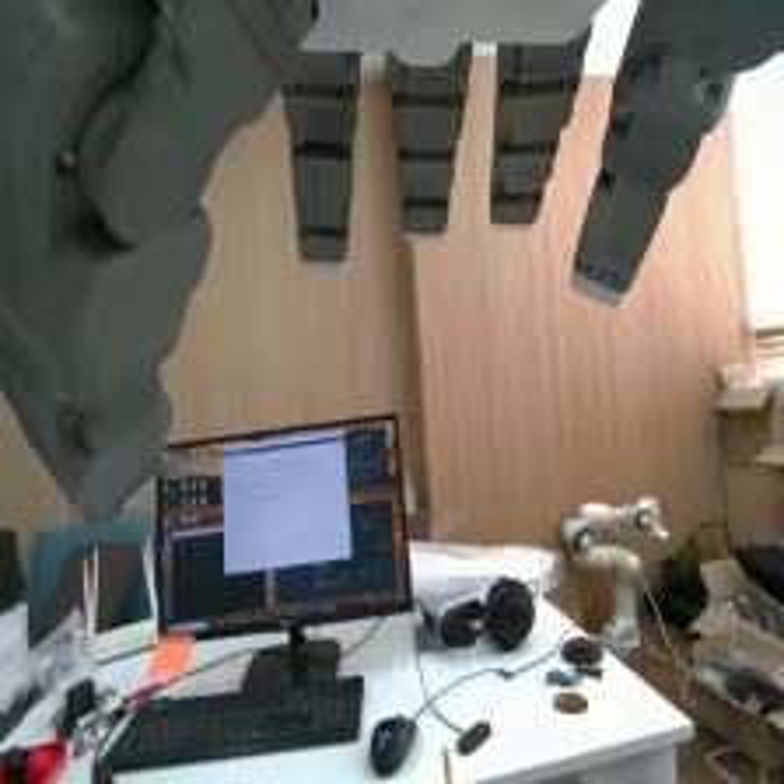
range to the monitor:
1.019 metres.
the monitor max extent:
0.523 metres.
